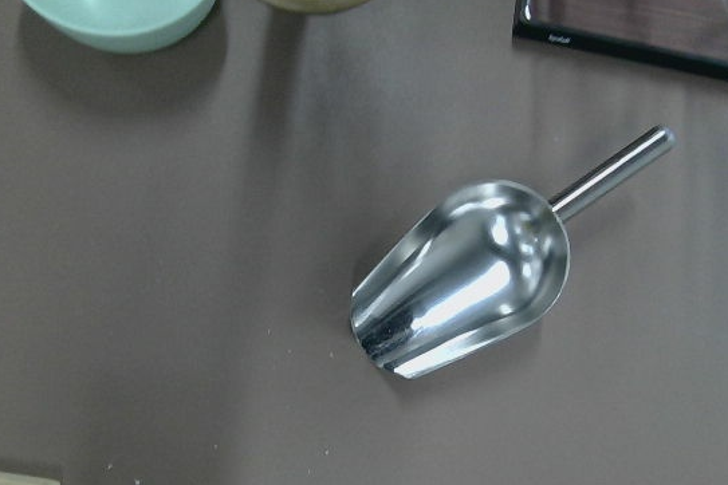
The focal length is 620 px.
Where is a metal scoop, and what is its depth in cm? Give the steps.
Location: (476, 272)
Opposite edges: (370, 356), (656, 127)
Span in the image = √((656 − 370)² + (356 − 127)²) = 366 px
Physical span ≈ 23.6 cm
Depth = focal length × physical span / span in the image = 620 × 23.6 / 366 = 40.0 cm
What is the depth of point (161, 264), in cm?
40.3
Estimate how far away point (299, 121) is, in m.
0.43
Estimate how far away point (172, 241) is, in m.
0.41
